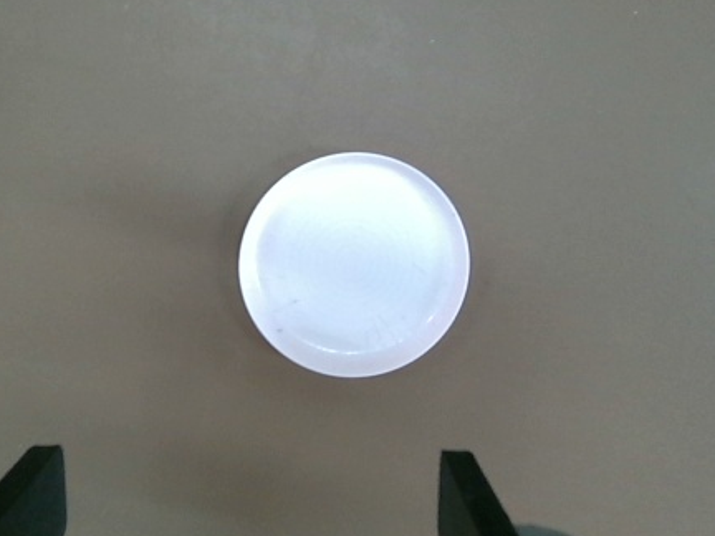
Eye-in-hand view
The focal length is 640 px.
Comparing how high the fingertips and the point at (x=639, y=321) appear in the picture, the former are lower.
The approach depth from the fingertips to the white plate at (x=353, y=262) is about 36.8 cm.
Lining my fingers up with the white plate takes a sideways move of 5.8 cm to the right.
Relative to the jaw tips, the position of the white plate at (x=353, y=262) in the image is higher.
